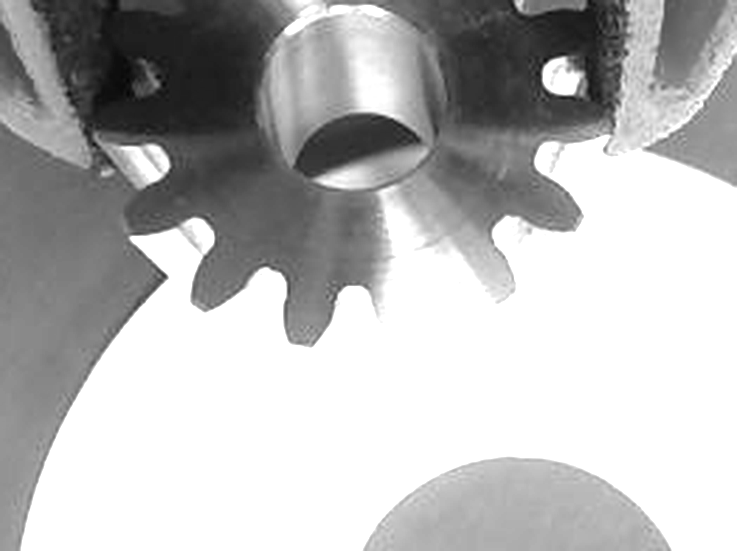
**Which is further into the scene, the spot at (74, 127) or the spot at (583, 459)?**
The spot at (583, 459)

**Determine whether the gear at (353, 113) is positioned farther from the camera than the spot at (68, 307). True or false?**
False

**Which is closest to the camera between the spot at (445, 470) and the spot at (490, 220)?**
The spot at (490, 220)

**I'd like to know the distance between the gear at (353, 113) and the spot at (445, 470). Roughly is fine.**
Roughly 65 mm

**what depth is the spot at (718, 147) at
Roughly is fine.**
Roughly 153 mm

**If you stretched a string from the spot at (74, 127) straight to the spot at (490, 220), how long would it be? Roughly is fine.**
Roughly 33 mm

